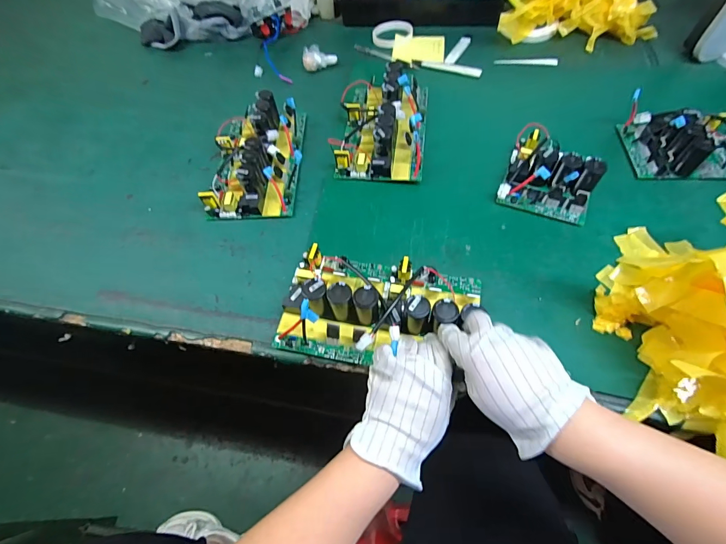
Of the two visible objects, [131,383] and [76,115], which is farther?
[131,383]

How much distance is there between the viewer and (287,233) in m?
0.533

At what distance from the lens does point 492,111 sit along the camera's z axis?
2.177ft

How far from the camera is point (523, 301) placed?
455mm

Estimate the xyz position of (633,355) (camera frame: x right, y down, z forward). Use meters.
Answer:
(0.310, 0.096, 0.408)

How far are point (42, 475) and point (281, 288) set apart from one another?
1214mm

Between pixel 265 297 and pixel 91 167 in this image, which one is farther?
pixel 91 167

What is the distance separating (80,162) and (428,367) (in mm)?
723

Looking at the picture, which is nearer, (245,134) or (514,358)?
(514,358)

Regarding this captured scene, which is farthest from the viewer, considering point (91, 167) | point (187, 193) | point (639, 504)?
point (91, 167)

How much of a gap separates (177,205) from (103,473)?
990 mm

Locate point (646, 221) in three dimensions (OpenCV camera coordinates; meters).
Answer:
(0.399, -0.071, 0.500)

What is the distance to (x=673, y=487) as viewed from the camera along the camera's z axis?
0.256 metres

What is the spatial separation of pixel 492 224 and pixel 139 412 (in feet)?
3.883

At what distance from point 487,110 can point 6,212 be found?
2.837 ft

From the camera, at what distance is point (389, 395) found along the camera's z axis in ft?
1.083

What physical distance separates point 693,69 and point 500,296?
0.673 meters

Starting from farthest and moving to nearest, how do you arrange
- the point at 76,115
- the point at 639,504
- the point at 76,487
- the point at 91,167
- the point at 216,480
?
the point at 76,487, the point at 216,480, the point at 76,115, the point at 91,167, the point at 639,504

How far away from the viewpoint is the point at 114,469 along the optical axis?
1.074 metres

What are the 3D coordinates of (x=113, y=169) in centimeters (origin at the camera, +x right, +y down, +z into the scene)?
(-44.3, -18.2, 63.4)

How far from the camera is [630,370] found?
40.2 centimetres

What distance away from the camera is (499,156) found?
1.892ft

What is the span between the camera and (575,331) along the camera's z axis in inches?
16.94
